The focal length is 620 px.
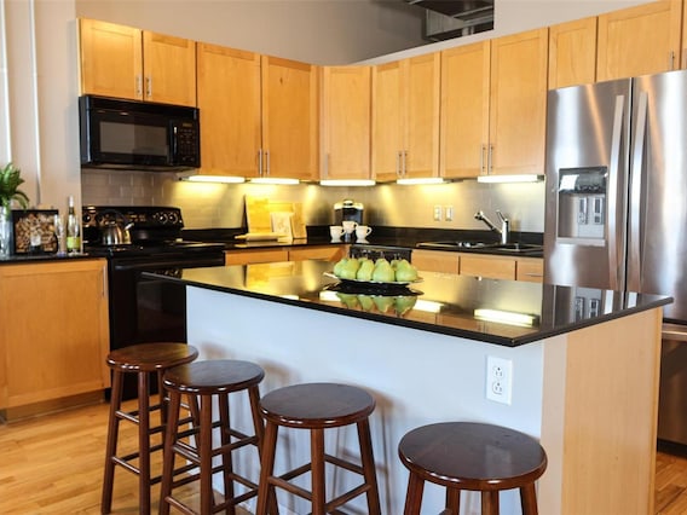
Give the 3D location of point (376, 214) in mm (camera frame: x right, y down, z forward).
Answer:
(298, -384, 5526)

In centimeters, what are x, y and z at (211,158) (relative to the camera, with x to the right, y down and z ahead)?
(-94, -70, 441)

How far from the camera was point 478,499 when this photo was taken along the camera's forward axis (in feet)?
5.49

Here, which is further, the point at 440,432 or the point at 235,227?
the point at 235,227

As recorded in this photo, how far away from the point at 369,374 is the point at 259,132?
10.1ft

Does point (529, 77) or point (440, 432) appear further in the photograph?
point (529, 77)

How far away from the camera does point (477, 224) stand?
475cm

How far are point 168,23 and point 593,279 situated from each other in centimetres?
347

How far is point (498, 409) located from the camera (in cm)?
161

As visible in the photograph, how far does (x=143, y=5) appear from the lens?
4.44 m

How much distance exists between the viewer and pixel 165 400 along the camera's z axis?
2528 millimetres

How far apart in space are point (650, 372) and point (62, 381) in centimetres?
306

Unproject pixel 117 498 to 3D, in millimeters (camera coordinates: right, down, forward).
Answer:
(-919, 983, 2519)

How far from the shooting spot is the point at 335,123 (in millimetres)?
5004

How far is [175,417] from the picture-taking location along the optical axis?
2.12m

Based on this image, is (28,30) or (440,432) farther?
(28,30)

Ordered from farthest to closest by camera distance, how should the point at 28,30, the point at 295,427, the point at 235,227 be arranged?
1. the point at 235,227
2. the point at 28,30
3. the point at 295,427

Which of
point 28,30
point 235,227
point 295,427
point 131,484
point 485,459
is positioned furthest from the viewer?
point 235,227

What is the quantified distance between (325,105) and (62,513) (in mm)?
3580

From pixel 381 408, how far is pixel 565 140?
2070 millimetres

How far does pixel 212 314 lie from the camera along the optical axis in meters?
2.63

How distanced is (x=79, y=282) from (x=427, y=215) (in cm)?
274

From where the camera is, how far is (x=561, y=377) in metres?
1.59
